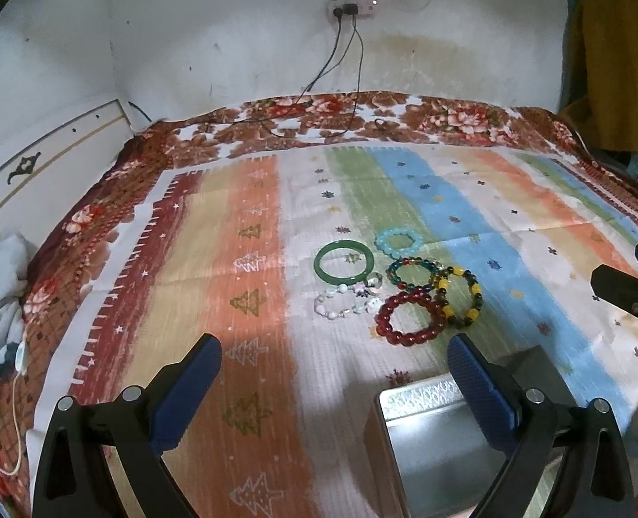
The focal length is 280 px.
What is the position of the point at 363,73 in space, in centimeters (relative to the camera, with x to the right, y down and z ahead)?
(16.3, -72.7, 90.4)

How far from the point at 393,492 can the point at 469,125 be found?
1.074 meters

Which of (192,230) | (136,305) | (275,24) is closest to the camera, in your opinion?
(136,305)

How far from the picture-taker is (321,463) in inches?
6.62

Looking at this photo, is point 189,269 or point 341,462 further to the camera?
point 189,269

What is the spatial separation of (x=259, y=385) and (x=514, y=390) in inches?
8.21

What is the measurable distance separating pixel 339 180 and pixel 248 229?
0.216 m

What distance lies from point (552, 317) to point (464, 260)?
0.148 metres

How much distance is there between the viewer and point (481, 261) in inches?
13.22

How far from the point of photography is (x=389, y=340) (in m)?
0.257

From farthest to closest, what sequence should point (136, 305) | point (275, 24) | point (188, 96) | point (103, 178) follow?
point (188, 96), point (275, 24), point (103, 178), point (136, 305)

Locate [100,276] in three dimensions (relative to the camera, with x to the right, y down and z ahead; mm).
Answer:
(-352, 28, 344)

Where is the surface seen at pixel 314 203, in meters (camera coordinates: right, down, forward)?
(-0.008, -0.094, 0.466)

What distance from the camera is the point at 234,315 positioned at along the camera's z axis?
0.952 ft

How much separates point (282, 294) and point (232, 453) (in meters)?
0.182

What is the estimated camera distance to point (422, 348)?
9.75 inches

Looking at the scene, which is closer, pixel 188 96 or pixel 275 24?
pixel 275 24

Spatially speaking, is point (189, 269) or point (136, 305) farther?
point (189, 269)

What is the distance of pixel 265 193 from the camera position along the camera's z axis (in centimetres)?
50.2

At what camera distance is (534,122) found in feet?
2.740

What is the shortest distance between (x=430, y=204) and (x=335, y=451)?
0.411 m

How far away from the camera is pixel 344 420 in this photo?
0.197 meters

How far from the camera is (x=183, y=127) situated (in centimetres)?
83.4
